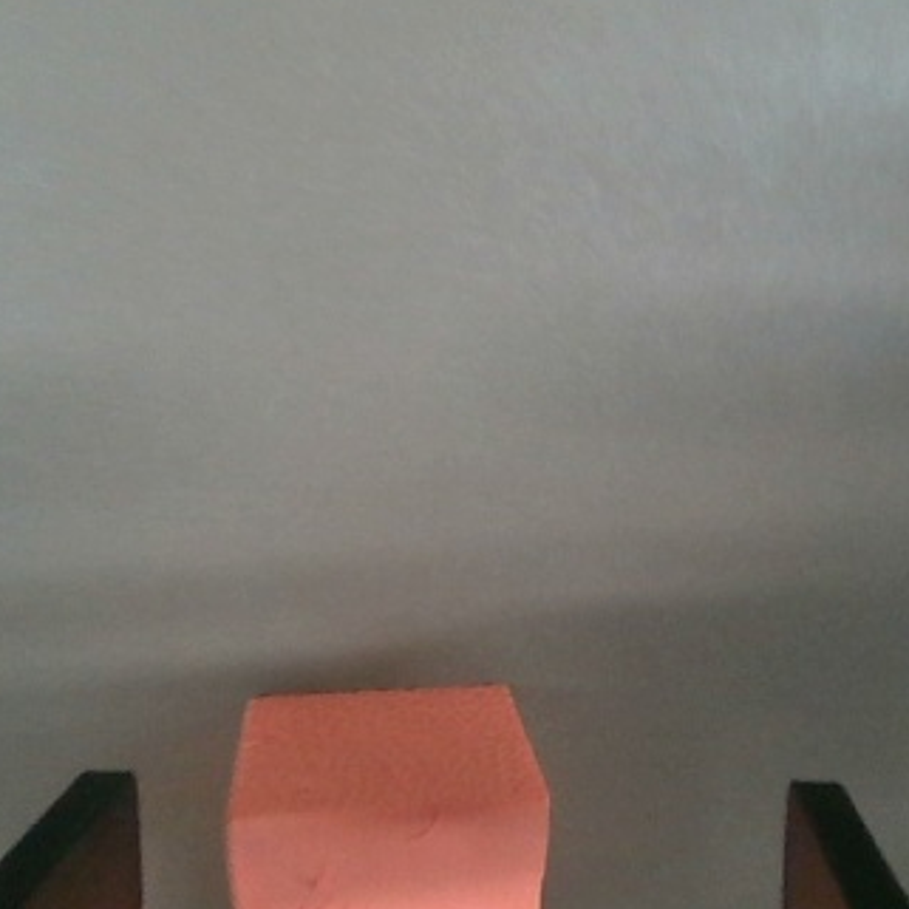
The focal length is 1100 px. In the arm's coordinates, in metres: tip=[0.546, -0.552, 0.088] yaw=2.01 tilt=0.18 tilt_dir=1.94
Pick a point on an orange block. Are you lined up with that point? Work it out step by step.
Orange block: pixel (389, 811)
Spot straight below the gripper: (419, 664)
Error right in the picture ≈ -0.010 m
Error up in the picture ≈ -0.007 m
Picture right, in the arm's axes = (cos(yaw), sin(yaw)) = (cos(2.01), sin(2.01)) = (-0.425, 0.905)
Picture up, in the arm's axes = (-sin(yaw), cos(yaw)) = (-0.905, -0.425)
Move = error right × picture right + error up × picture up = -0.010 × (-0.425, 0.905) + (-0.007) × (-0.905, -0.425) = (0.011, -0.006) m
Goal = tip + move = (0.546, -0.552) + (0.011, -0.006) = (0.557, -0.558) m
Length of the move = √(0.011² + (-0.006)²) = 0.013 m
Lined up (within 0.02 m)? 0.013 < 0.02, so yes
